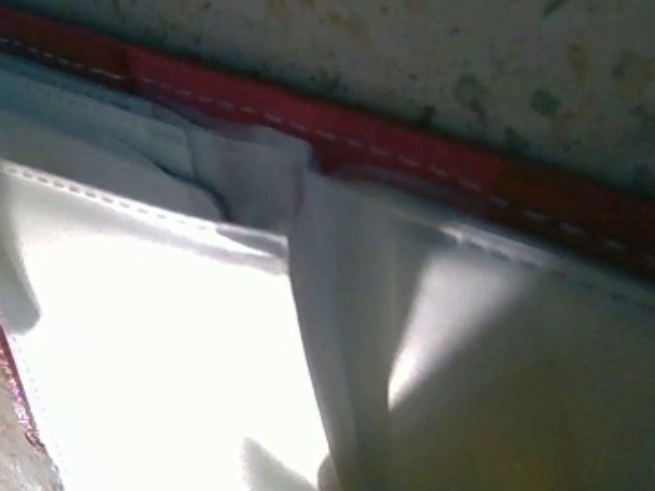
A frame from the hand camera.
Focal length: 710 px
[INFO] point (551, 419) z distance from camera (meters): 0.06
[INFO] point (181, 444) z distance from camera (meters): 0.11
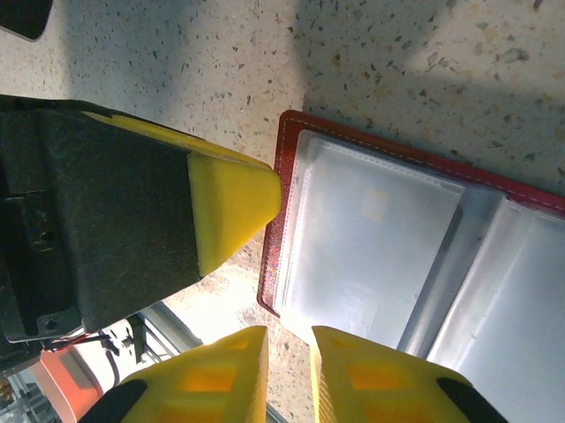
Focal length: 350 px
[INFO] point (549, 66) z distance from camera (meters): 0.08
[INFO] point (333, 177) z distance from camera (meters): 0.12
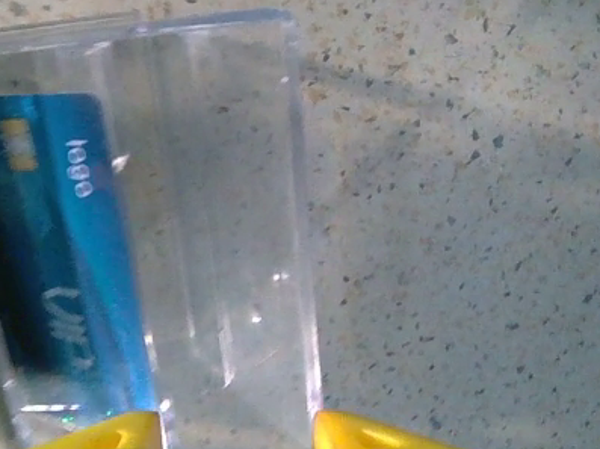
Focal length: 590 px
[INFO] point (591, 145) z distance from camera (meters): 0.21
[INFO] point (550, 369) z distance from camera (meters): 0.24
